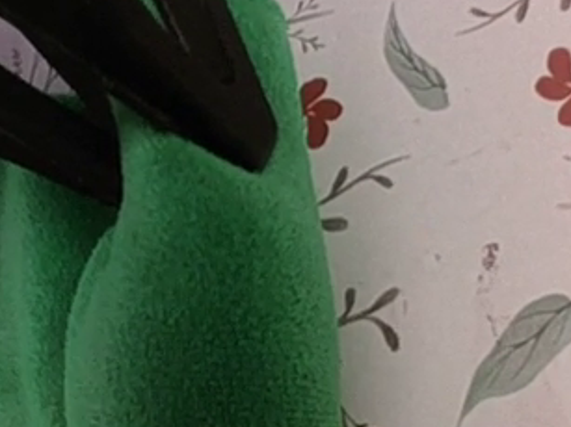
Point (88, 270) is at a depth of 4.3in.
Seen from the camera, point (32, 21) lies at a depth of 3.3in.
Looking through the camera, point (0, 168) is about 6.4in away.
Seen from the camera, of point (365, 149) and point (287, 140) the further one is point (365, 149).
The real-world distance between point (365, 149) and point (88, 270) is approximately 2.6in.
